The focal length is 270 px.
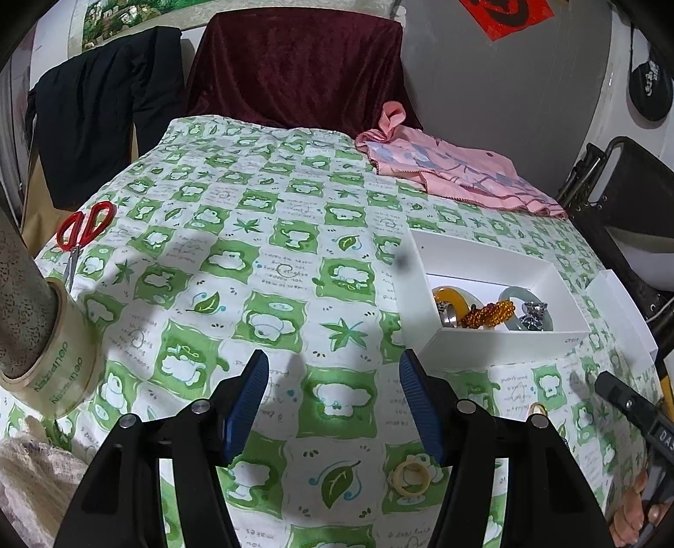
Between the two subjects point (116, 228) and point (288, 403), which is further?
point (116, 228)

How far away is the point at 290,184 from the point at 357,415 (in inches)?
10.50

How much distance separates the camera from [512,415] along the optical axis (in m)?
0.142

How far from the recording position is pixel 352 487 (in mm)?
105

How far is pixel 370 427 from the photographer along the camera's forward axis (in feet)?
0.431

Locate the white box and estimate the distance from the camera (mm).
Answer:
[498, 339], 145 mm

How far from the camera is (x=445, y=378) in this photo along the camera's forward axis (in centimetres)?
16.1

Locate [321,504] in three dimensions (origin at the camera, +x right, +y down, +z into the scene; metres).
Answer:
(-0.007, 0.114, 0.096)

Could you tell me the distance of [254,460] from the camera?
0.350 ft

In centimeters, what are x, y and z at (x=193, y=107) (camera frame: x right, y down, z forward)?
(-32.4, -38.3, 45.4)

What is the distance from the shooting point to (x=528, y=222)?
39.3 cm

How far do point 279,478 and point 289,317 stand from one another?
4.07 inches

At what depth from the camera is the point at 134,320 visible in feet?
0.473

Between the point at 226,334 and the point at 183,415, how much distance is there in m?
0.089

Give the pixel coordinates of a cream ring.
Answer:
(412, 478)

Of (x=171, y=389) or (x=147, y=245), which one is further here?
(x=147, y=245)

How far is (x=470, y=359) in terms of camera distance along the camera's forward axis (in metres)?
0.160

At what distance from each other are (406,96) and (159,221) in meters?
0.664

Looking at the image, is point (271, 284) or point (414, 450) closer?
point (414, 450)
